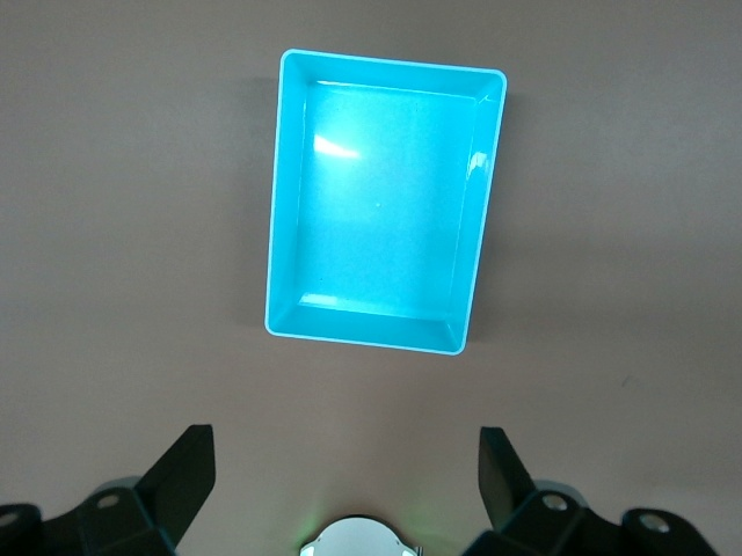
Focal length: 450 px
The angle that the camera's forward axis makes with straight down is 13 deg.
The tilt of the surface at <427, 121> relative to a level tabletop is 1 deg.
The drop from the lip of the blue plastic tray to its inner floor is 10 cm.
